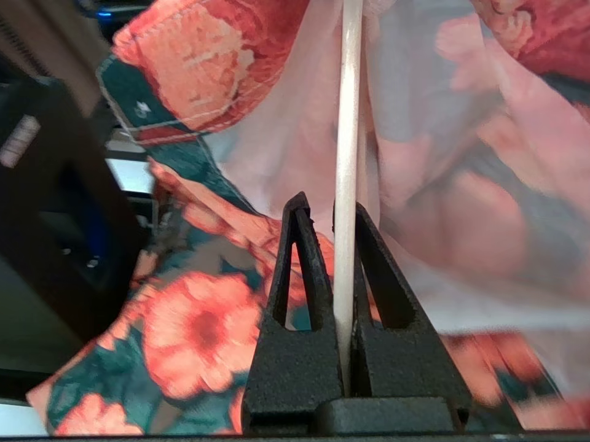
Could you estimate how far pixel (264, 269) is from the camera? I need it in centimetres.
33.9 centimetres.

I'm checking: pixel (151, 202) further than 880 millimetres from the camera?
Nope.

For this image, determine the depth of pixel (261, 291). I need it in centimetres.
33.2 centimetres.

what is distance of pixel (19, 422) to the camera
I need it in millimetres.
355 millimetres.

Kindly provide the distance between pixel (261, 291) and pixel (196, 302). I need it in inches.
2.2 inches.

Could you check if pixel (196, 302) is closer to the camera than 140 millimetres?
Nope.

